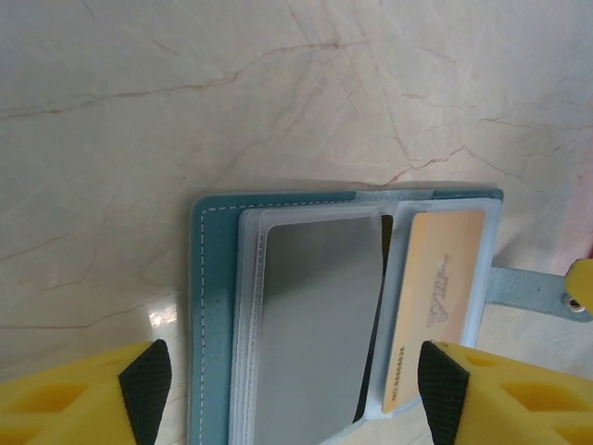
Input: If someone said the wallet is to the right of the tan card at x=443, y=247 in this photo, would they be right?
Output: no
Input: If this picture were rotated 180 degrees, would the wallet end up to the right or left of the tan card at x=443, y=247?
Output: right
